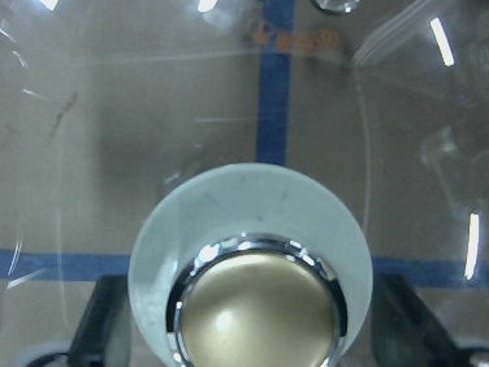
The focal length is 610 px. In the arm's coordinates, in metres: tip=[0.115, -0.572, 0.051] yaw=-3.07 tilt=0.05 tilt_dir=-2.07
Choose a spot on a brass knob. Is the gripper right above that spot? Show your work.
Brass knob: pixel (260, 319)
Going straight down, the gripper lands at: (252, 308)
Error right in the picture ~ 0.001 m
Error up in the picture ~ 0.005 m
Picture right, in the arm's axes = (cos(yaw), sin(yaw)) = (cos(-3.07), sin(-3.07)) = (-0.997, -0.072)
Picture up, in the arm's axes = (-sin(yaw), cos(yaw)) = (0.072, -0.997)
Move = error right * picture right + error up * picture up = 0.001 * (-0.997, -0.072) + 0.005 * (0.072, -0.997) = (-0.001, -0.005) m
New position = tip + move = (0.115, -0.572) + (-0.001, -0.005) = (0.114, -0.577) m
Length of the move = sqrt((-0.001)**2 + (-0.005)**2) = 0.005 m
Lined up (within 0.02 m)? 0.005 < 0.02, so yes
